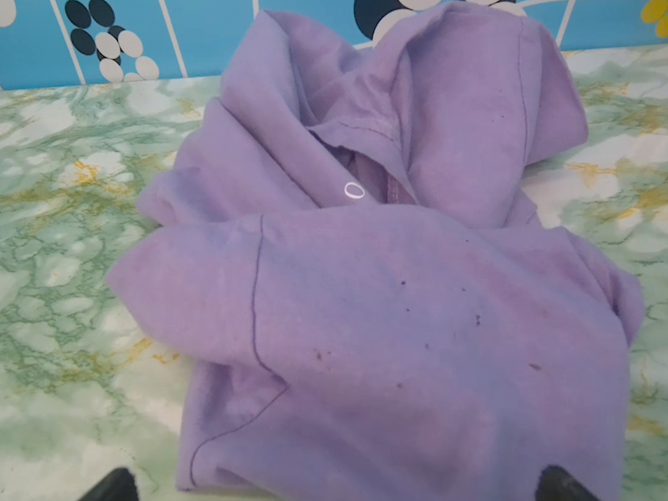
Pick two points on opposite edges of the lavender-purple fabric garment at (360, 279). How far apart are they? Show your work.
True size ~ 20.0 cm
Endpoints: (131, 249), (642, 317)
Size in pixels = sqrt((642 - 131)**2 + (317 - 249)**2) = 516 px
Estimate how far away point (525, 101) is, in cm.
20.9
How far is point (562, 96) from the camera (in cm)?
22.9
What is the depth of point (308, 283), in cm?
14.5
